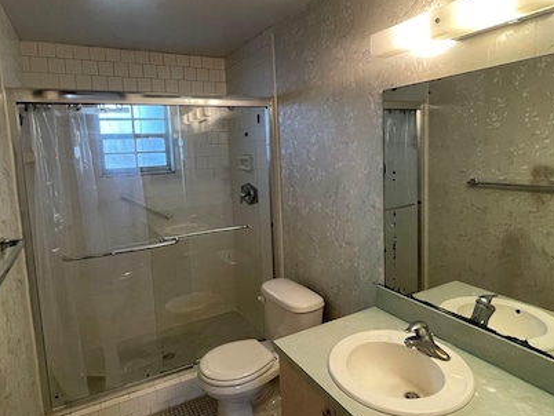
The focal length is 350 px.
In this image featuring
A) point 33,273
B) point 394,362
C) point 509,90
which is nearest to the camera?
point 509,90

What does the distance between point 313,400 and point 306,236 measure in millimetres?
1038

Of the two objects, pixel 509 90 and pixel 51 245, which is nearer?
pixel 509 90

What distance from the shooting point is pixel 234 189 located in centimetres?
271

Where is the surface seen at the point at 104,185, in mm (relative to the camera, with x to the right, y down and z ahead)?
(-1130, -157, 2249)

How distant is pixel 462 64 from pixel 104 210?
7.02 ft

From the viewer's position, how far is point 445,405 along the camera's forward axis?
37.5 inches

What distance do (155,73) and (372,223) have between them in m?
2.09

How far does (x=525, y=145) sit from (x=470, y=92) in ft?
0.82

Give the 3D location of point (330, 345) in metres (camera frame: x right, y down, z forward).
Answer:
(0.19, 0.49, 1.28)

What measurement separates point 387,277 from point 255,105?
1.38 m

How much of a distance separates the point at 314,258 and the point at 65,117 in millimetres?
1653

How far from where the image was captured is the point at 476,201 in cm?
122

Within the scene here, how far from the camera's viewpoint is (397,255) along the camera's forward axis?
1.51 metres

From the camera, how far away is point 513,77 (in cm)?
104

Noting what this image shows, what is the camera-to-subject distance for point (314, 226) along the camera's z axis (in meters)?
2.01

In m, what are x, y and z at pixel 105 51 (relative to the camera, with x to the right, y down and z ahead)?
(-1.27, -1.16, 2.49)

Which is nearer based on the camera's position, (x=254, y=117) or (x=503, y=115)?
(x=503, y=115)

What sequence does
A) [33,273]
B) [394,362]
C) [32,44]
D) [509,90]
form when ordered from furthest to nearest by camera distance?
[32,44] > [33,273] > [394,362] > [509,90]

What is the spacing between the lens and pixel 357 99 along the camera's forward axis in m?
1.59

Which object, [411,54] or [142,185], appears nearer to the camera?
[411,54]

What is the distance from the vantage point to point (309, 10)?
70.9 inches

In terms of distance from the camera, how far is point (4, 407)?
1174mm
